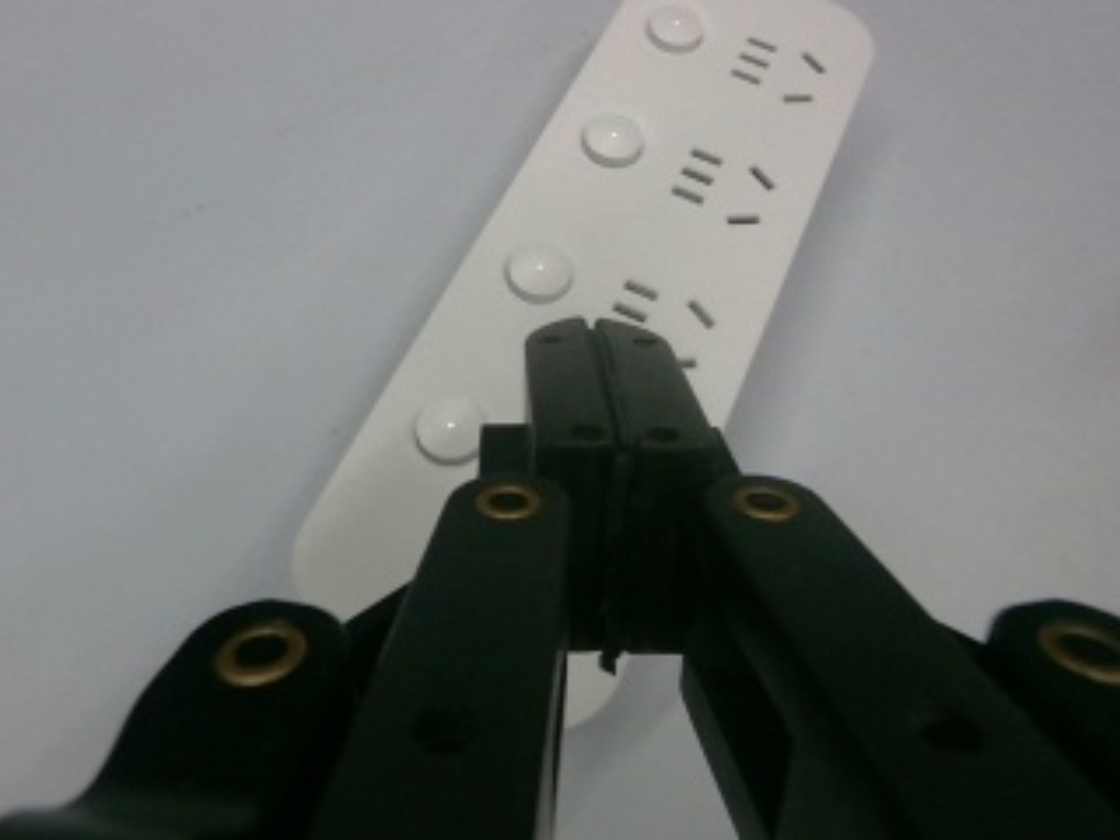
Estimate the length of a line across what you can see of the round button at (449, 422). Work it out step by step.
Real span ≈ 1.3 cm
Endpoints: (449, 400), (449, 463)
Apparent span = 463 - 400 = 63 px
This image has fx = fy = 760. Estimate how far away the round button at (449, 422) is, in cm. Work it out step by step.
Distance from the camera = focal length * real span / apparent span = 760 * 1.3 / 63 = 15.7 cm
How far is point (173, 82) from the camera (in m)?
0.23
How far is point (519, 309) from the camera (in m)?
0.17
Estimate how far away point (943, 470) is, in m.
0.19
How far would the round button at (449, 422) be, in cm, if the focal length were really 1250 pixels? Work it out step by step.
Distance from the camera = focal length * real span / apparent span = 1250 * 1.3 / 63 = 25.8 cm
